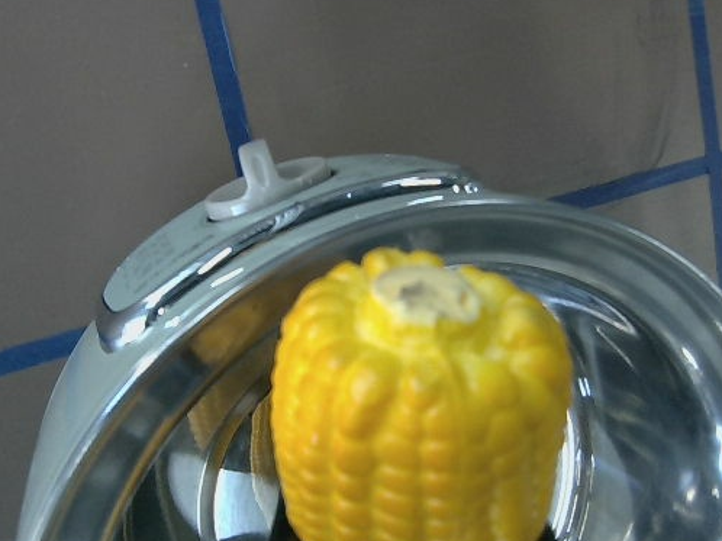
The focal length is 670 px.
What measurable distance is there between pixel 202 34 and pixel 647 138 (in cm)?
22.3

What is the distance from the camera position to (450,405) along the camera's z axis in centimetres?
10.9

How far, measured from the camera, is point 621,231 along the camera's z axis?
0.622ft

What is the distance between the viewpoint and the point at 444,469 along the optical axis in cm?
11.1

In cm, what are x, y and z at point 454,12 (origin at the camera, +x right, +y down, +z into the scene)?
(4.2, -11.5, 30.2)

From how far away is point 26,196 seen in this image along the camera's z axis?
25.6cm

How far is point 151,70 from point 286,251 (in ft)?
0.47

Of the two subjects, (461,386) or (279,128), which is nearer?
(461,386)

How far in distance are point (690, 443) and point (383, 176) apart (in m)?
0.15

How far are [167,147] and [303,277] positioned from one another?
5.28 inches

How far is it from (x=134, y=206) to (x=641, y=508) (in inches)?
9.22

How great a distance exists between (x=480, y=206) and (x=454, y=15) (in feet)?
0.54

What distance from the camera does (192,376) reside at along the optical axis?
6.27 inches

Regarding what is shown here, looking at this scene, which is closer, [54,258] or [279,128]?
[54,258]

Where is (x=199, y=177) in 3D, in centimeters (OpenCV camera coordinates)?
(-6.6, -3.8, 27.5)

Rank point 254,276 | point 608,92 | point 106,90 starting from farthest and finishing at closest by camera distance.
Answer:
point 608,92 → point 106,90 → point 254,276

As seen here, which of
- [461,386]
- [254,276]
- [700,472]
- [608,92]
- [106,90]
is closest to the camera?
[461,386]

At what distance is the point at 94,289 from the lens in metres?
0.27

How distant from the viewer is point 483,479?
0.11m

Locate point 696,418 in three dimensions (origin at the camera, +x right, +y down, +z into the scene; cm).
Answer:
(11.4, 5.0, 22.8)

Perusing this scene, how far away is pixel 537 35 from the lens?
316mm

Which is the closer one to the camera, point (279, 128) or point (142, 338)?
point (142, 338)

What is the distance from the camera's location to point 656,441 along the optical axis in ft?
0.82
